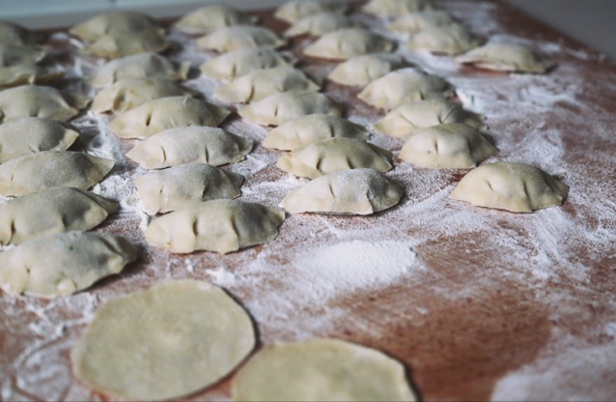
Query: How long would a straight line from the raw dough at column 163, row 342 to the dumpling at column 215, row 227 be?
Result: 9.0 cm
Query: Okay, and how long is the raw dough at column 163, row 342?
Result: 9.3 cm
Query: Give the depth of the dumpling at column 215, row 227 relative to the camera.
Result: 57.8 cm
Query: what length is the dumpling at column 215, row 227
Result: 8.1 cm
